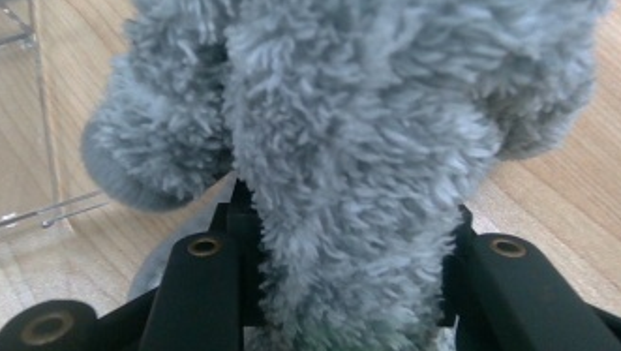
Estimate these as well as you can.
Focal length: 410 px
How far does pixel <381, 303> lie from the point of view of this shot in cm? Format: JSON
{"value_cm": 7.4}
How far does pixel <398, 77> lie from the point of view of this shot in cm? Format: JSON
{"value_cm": 6.2}
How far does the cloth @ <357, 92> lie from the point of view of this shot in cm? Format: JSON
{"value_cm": 6.2}
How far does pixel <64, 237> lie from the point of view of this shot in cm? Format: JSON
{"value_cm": 13.0}
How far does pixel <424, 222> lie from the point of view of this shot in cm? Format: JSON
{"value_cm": 7.0}
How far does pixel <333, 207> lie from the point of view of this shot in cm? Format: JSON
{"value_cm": 6.9}
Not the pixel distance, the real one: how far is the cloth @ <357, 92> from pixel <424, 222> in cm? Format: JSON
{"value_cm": 2.5}
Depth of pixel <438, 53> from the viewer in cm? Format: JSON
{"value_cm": 6.0}
